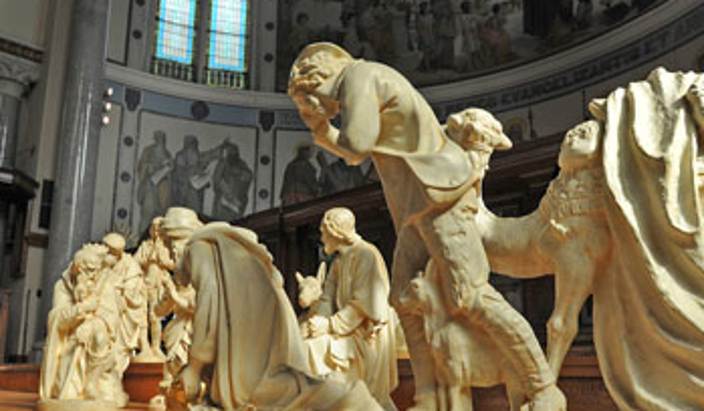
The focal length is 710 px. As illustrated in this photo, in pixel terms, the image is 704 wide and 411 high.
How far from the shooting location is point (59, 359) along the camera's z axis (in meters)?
3.70

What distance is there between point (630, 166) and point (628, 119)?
15cm

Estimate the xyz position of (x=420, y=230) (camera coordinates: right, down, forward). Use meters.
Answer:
(0.19, 0.07, 1.98)

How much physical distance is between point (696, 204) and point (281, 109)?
13.4 meters

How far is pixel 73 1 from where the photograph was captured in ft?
41.5

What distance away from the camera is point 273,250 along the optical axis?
893cm

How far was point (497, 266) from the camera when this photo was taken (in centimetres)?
224

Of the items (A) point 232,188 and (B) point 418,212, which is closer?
(B) point 418,212

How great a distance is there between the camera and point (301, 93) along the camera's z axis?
2.21 m

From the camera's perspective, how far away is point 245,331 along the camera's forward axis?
8.61ft

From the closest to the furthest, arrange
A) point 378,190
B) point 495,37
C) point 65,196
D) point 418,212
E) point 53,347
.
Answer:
point 418,212 < point 53,347 < point 378,190 < point 65,196 < point 495,37

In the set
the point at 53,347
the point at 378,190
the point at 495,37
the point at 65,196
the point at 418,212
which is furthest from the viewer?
the point at 495,37

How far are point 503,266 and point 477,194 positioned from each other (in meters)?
0.31

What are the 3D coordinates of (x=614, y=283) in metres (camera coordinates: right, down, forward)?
(0.79, 0.23, 2.23)

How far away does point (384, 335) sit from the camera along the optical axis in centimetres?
346

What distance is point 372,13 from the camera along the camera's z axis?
50.9ft

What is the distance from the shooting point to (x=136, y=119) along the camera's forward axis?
13769 mm

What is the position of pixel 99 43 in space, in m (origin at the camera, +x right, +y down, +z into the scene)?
(-4.53, -2.92, 12.42)

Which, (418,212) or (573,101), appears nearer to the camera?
(418,212)

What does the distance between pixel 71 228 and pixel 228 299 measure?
979cm

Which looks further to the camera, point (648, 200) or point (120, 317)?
point (120, 317)

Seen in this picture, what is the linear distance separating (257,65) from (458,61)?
4.30 metres

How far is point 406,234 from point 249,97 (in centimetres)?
1339
